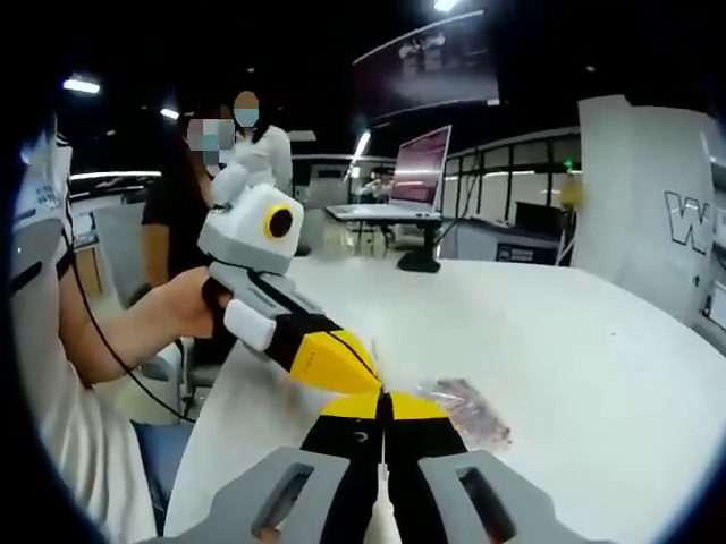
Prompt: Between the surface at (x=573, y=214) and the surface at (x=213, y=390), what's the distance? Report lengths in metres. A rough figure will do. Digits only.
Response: 2.94

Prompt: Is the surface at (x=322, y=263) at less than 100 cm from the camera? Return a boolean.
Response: true

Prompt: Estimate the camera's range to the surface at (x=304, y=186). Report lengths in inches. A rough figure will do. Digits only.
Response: 135

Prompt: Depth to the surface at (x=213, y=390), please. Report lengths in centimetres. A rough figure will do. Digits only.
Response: 17

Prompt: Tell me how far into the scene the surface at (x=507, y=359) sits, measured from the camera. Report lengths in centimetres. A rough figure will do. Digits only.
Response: 24

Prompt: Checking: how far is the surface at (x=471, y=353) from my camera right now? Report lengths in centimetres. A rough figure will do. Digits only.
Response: 26

